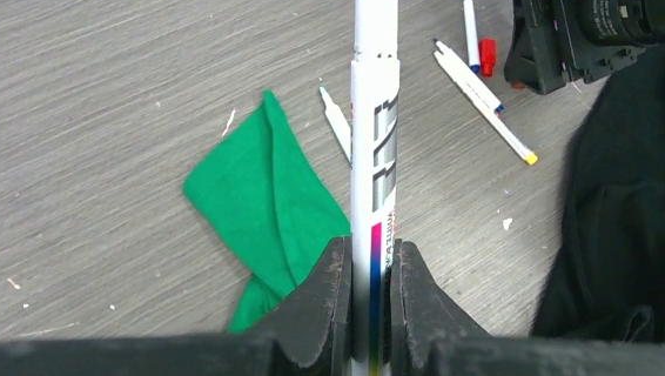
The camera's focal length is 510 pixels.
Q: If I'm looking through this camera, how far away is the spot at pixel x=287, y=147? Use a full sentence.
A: Looking through the camera, the spot at pixel x=287, y=147 is about 0.398 m away.
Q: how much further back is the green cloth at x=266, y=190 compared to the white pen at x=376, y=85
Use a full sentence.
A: The distance from the camera to the green cloth at x=266, y=190 minus the distance to the white pen at x=376, y=85 comes out to 0.286 m.
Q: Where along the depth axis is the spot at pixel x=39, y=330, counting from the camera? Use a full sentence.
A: The image puts the spot at pixel x=39, y=330 at a depth of 0.357 m.
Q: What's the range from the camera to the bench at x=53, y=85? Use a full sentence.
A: The distance between the lens and the bench at x=53, y=85 is 0.400 m.
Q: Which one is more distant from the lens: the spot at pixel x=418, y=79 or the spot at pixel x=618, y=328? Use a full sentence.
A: Between the spot at pixel x=418, y=79 and the spot at pixel x=618, y=328, the object deeper in the scene is the spot at pixel x=418, y=79.
